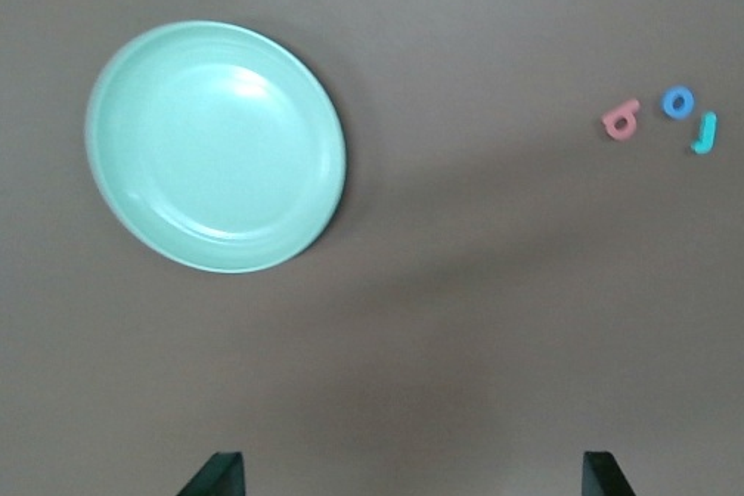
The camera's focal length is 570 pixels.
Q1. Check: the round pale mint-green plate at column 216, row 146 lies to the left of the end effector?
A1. yes

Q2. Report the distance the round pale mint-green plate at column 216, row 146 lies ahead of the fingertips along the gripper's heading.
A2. Approximately 313 millimetres.

